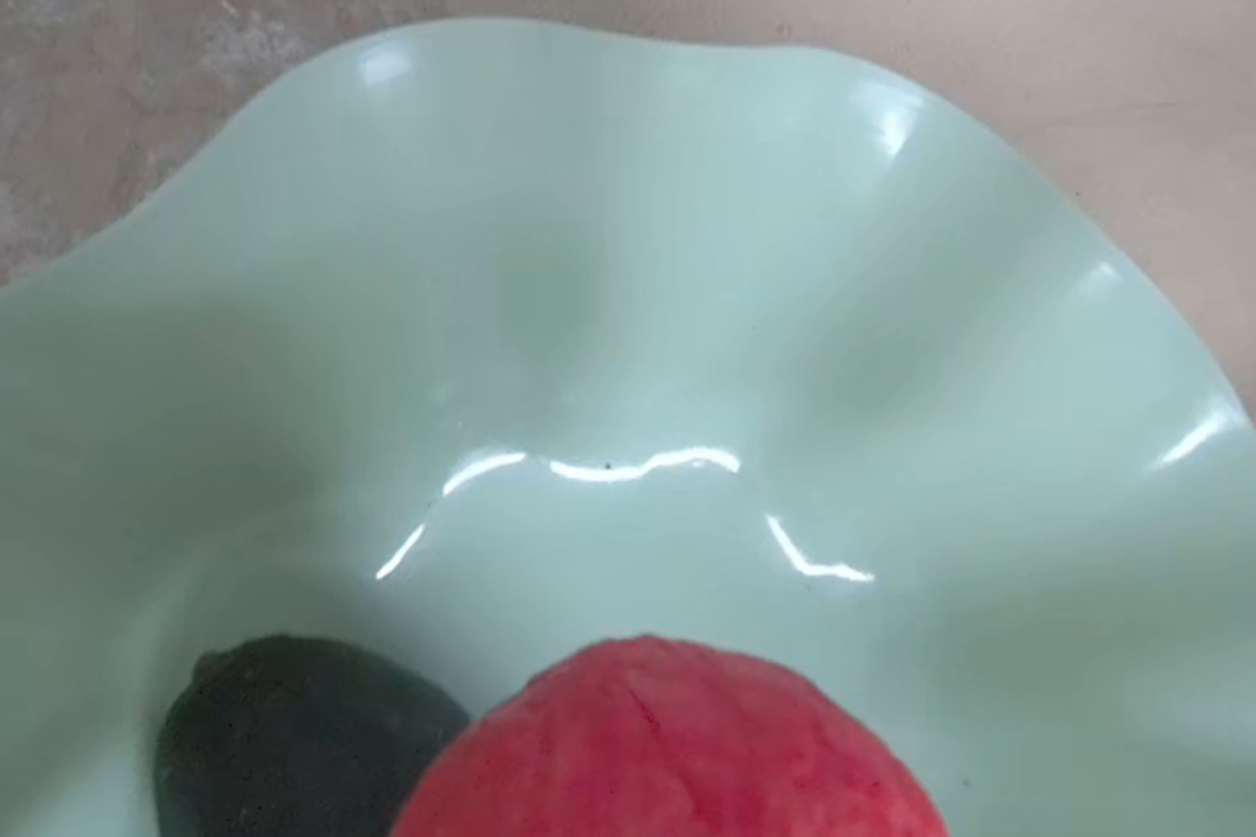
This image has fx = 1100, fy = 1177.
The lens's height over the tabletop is 20.9 centimeters.
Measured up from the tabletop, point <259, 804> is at 4.2 centimeters.
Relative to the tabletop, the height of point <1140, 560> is 5.1 centimeters.
